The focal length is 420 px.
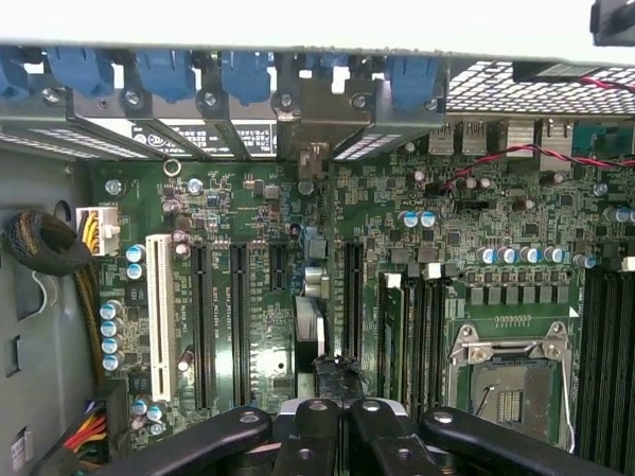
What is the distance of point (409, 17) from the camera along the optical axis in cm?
7.5

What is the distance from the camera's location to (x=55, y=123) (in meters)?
0.11

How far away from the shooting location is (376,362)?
0.764 ft

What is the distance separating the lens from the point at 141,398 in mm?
221

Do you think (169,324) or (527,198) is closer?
(169,324)

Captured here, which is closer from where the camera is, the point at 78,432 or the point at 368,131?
the point at 368,131

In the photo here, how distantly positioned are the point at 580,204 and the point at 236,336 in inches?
8.24

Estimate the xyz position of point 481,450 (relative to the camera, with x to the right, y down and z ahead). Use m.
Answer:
(0.036, 0.046, 0.090)

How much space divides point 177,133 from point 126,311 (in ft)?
0.39

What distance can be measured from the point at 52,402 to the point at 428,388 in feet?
0.63

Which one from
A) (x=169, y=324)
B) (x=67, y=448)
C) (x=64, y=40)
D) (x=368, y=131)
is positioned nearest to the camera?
(x=64, y=40)

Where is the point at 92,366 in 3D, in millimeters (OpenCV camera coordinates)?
(-121, 69, 221)

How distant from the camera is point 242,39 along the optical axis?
74 millimetres

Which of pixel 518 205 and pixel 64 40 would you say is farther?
pixel 518 205

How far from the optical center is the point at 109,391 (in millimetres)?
208

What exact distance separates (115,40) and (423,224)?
179 mm

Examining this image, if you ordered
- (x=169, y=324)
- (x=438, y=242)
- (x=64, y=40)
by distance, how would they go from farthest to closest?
(x=438, y=242) > (x=169, y=324) > (x=64, y=40)

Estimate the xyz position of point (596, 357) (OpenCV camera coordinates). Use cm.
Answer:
(16.6, 7.1, 24.6)

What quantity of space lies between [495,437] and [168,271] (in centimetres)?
17.1

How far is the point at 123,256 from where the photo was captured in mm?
218

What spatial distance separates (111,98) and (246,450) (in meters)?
0.09

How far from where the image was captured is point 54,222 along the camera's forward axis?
0.573 feet

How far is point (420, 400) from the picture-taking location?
0.24 meters
